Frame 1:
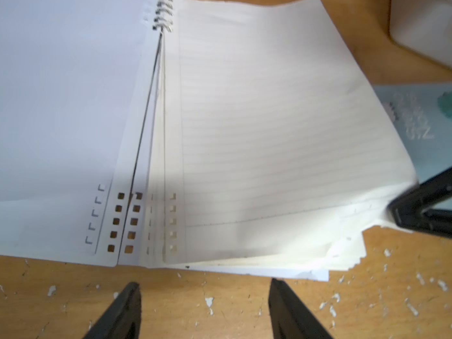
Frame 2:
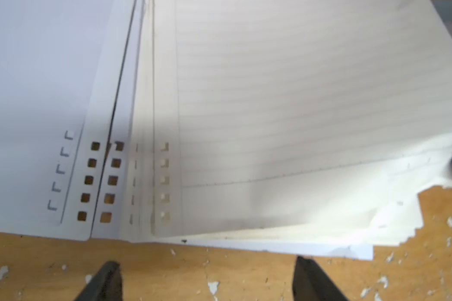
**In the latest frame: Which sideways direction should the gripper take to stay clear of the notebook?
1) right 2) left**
1)

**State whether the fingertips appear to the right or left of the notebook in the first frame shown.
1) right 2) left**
1)

